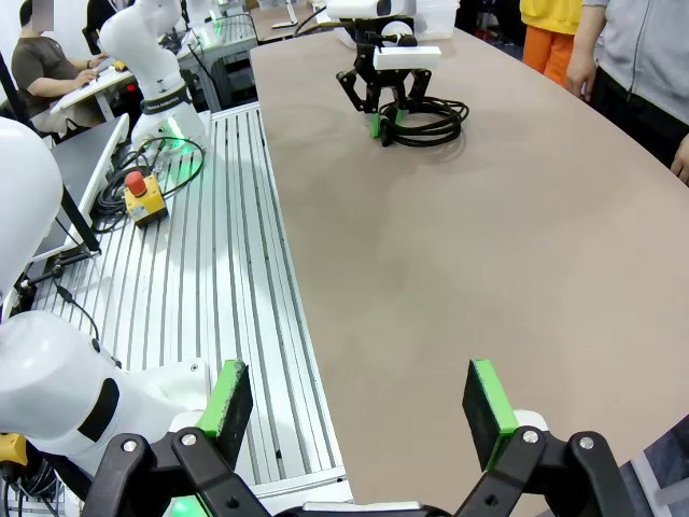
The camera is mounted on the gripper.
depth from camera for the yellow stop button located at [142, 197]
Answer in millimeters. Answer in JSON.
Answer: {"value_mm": 693}
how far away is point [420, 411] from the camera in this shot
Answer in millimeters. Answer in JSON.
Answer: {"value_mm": 287}
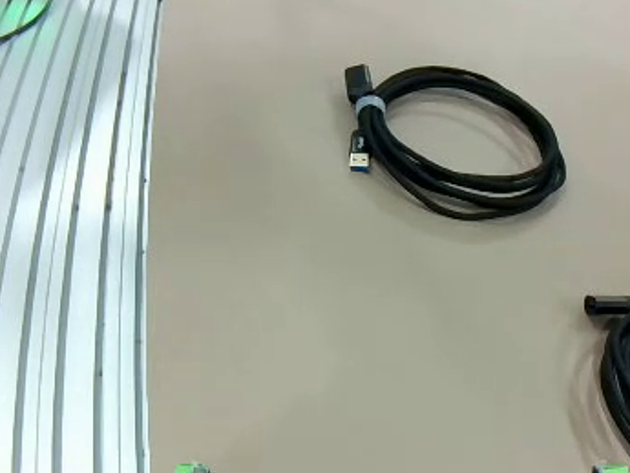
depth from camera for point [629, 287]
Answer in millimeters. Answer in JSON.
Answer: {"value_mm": 392}
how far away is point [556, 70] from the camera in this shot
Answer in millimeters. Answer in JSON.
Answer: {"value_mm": 556}
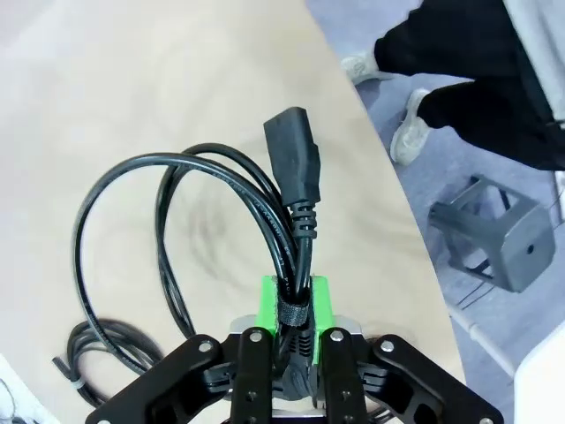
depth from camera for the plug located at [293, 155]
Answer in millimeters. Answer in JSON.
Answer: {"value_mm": 145}
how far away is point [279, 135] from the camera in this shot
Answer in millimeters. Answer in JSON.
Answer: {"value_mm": 150}
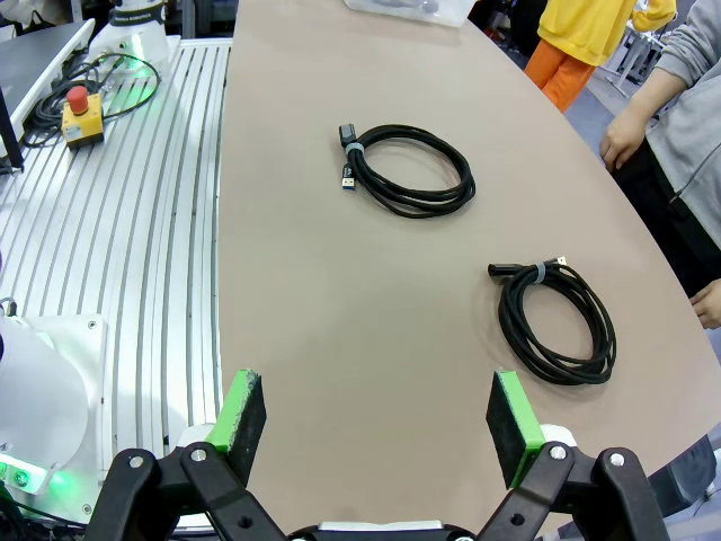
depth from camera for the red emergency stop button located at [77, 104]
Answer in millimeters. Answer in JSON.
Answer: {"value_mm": 520}
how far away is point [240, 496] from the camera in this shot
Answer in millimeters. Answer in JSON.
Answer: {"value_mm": 78}
